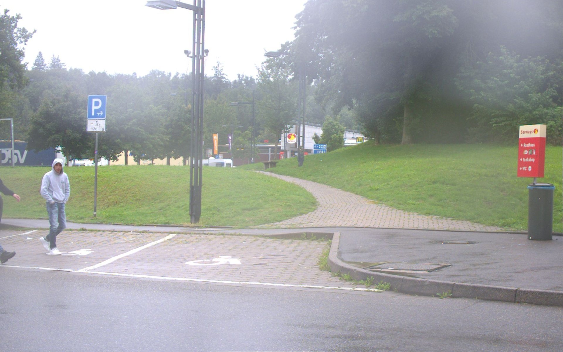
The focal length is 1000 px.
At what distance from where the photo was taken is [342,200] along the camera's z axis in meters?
27.7

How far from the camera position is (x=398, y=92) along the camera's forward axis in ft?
151

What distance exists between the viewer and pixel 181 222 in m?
23.6

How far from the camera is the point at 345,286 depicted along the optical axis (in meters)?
12.6

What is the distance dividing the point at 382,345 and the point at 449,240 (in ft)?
30.4

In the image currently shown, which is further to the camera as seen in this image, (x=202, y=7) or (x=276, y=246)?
(x=202, y=7)

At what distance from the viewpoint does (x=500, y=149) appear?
127 feet

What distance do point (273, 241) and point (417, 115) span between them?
2807 centimetres

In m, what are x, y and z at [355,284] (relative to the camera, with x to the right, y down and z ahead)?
(0.96, 1.41, 12.72)

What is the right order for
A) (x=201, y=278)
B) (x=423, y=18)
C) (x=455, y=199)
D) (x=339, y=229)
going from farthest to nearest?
(x=423, y=18)
(x=455, y=199)
(x=339, y=229)
(x=201, y=278)

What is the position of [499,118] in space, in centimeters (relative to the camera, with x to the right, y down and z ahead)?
(936, -229, 4275)

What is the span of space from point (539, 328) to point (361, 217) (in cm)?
1349

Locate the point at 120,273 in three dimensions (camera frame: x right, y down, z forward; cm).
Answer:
(-229, 144, 1443)

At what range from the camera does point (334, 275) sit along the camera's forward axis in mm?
13758

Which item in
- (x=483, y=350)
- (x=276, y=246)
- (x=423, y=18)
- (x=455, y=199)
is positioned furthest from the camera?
(x=423, y=18)

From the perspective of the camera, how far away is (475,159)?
3496 centimetres

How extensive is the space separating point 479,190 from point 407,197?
86.4 inches

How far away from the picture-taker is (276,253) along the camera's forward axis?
672 inches

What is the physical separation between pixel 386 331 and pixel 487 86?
34.7 metres

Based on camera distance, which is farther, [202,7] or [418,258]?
[202,7]

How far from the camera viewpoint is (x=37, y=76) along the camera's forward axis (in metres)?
56.5

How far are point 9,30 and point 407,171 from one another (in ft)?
97.7

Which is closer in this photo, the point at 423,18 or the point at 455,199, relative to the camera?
the point at 455,199
